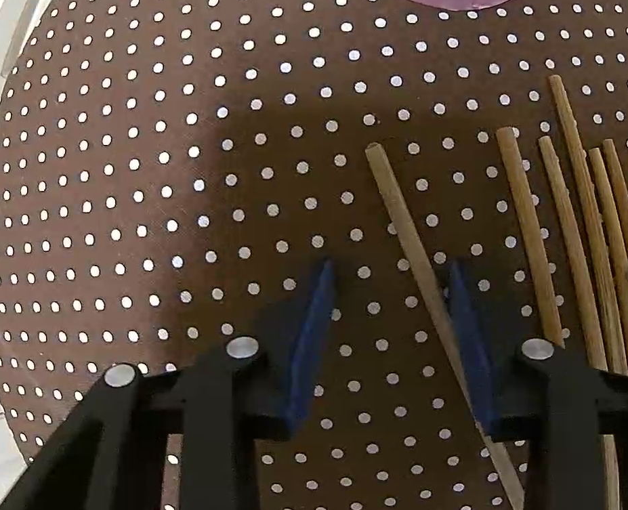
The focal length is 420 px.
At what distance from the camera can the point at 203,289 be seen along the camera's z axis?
129 millimetres

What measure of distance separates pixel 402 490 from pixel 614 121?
0.484ft

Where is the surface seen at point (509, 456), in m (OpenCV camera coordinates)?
(0.060, 0.071, 0.118)

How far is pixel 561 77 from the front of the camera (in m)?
0.12

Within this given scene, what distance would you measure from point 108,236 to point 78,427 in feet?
0.27

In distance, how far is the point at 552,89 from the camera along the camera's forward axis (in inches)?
4.56

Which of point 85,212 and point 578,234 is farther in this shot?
point 85,212

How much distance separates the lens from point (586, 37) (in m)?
0.12

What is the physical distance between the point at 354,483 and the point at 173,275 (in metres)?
0.09

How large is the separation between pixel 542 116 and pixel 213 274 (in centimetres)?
11.8

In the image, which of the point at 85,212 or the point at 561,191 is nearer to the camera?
the point at 561,191

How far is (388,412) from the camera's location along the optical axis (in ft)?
0.40

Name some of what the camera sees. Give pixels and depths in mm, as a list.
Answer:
- brown dotted table (171, 127): 131 mm

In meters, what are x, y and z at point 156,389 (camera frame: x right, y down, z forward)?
(-0.033, 0.028, 0.079)

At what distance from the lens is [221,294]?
5.07 inches

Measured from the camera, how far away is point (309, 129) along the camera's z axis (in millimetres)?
126

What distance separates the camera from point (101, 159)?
0.439 feet
